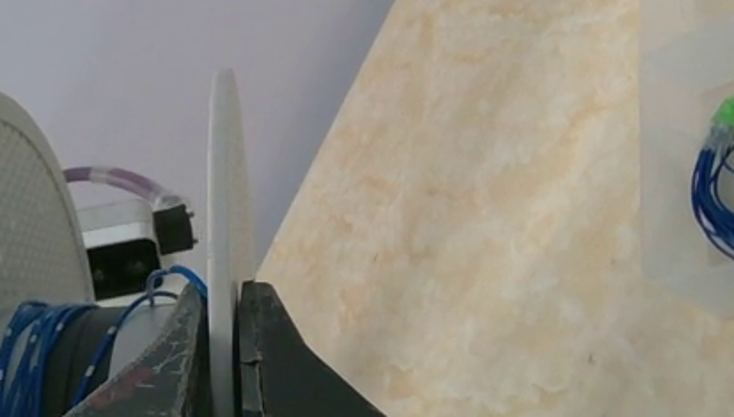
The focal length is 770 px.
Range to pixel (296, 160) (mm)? 942 mm
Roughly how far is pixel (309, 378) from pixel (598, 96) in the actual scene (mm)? 518 mm
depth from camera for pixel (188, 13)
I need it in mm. 840 mm
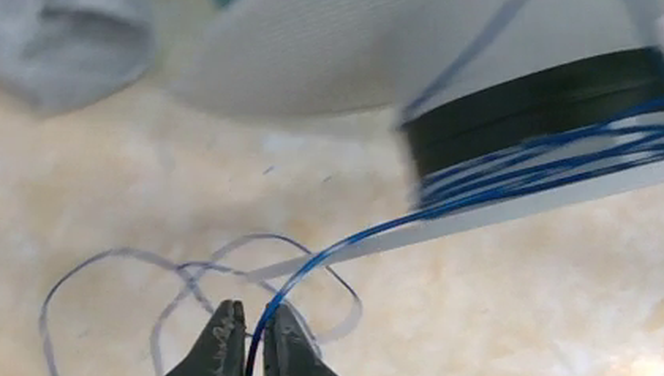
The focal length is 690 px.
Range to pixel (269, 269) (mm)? 372 mm
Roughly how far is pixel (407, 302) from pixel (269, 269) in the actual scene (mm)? 82 mm
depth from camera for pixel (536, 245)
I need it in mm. 430 mm
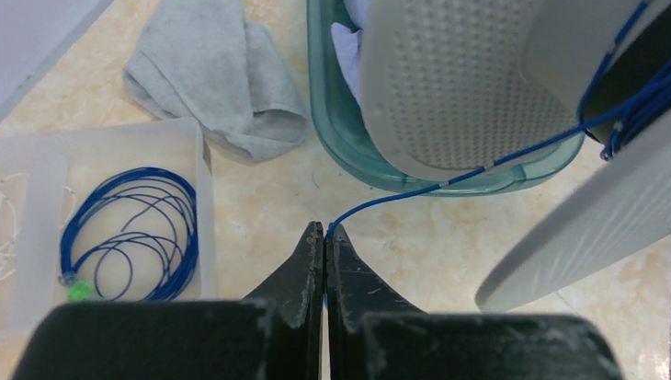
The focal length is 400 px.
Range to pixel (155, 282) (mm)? 353 mm
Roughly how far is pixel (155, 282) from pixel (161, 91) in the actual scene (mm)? 192 mm
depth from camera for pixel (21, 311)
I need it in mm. 312 mm
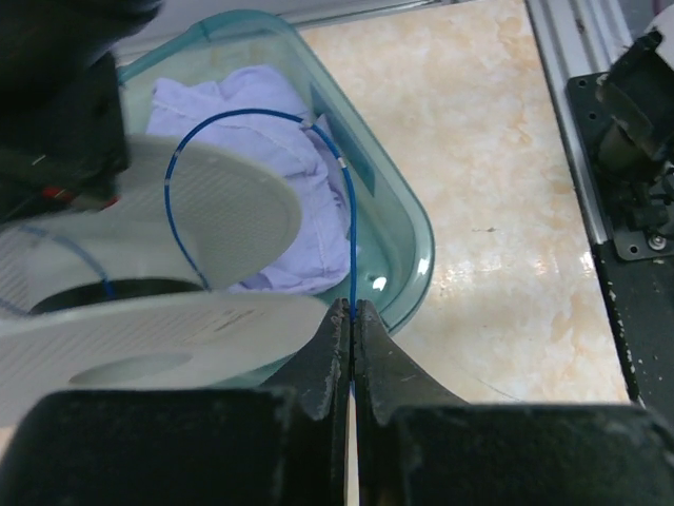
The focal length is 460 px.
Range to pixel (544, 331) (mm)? 397 mm
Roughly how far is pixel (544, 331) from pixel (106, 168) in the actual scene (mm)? 376 mm
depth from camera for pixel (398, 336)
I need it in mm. 417 mm
